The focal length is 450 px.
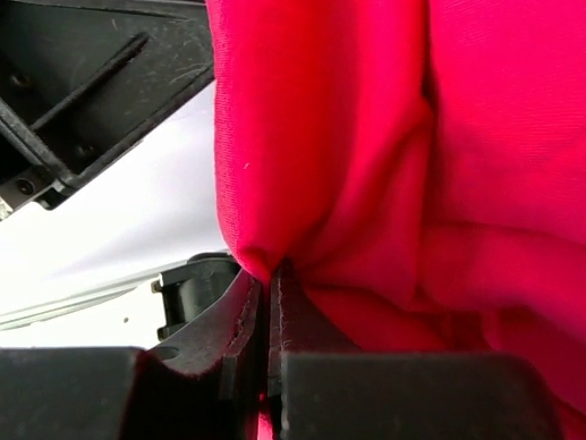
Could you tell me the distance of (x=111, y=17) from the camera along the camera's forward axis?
0.139 m

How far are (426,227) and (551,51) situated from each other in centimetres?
5.7

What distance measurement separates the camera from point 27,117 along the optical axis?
144 millimetres

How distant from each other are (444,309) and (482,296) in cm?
1.4

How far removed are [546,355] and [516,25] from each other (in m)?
0.084

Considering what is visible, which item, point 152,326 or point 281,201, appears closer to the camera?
point 281,201

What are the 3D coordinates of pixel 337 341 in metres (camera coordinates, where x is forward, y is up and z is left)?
(0.079, -0.021, -0.008)

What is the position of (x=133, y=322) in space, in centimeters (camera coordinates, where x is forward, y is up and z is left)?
(40.9, -9.4, 14.6)

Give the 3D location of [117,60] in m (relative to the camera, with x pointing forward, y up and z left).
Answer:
(0.144, 0.052, 0.057)

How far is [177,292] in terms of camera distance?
1.357 feet

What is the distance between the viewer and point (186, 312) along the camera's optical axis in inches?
15.96

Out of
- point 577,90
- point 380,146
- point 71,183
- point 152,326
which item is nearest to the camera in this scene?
point 577,90

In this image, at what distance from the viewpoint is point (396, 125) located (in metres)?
0.120

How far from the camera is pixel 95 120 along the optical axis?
0.154 m

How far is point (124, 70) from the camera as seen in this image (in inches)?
5.77

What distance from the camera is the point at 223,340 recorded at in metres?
0.080

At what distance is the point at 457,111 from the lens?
117mm

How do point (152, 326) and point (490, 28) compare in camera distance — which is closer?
point (490, 28)

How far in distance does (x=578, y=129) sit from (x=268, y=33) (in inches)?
3.05

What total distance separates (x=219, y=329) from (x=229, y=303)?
0.015 metres

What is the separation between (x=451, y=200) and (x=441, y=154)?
1.4 centimetres

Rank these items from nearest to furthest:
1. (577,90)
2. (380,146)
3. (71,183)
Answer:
(577,90)
(380,146)
(71,183)

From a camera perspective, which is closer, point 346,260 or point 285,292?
point 285,292
